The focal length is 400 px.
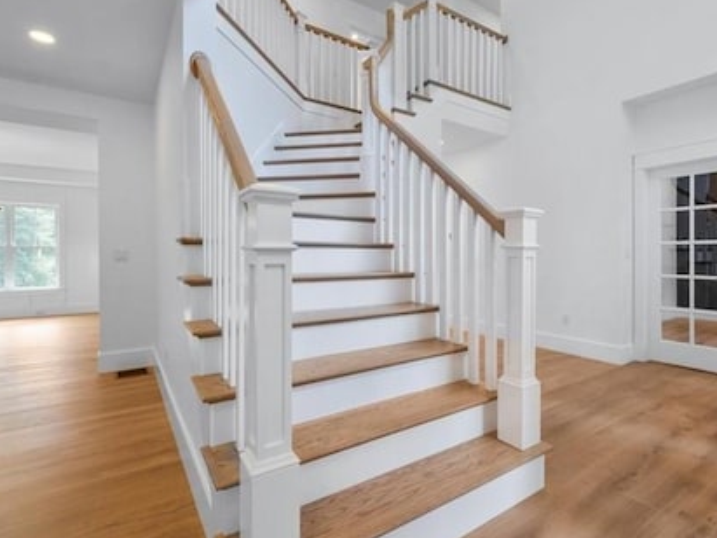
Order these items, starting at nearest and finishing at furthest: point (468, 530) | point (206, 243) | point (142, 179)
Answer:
point (468, 530), point (206, 243), point (142, 179)

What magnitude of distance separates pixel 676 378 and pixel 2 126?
7.70 meters

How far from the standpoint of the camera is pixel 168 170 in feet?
9.29

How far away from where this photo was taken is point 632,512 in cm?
154

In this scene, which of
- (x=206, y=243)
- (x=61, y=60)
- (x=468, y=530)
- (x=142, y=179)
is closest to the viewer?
(x=468, y=530)

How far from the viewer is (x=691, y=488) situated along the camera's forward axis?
65.9 inches

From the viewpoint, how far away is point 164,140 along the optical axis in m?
2.99

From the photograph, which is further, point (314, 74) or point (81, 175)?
point (81, 175)

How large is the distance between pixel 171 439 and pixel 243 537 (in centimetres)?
151

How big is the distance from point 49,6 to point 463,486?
3235 mm

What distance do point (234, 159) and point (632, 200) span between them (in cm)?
373

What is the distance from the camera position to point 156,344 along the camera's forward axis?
3.89 meters

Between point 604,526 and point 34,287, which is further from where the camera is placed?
point 34,287

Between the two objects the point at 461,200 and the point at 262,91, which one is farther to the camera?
the point at 262,91

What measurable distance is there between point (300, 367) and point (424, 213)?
113cm

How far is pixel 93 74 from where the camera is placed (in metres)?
3.28

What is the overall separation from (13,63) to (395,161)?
2913 mm

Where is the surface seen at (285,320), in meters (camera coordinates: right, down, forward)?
(-0.19, 0.14, 1.13)

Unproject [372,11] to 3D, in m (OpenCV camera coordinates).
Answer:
(0.29, -4.50, 6.99)

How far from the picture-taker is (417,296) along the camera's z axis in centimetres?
235

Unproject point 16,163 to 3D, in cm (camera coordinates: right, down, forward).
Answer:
(-568, -178, 717)

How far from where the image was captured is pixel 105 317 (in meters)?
3.92

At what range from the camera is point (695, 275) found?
10.9 feet
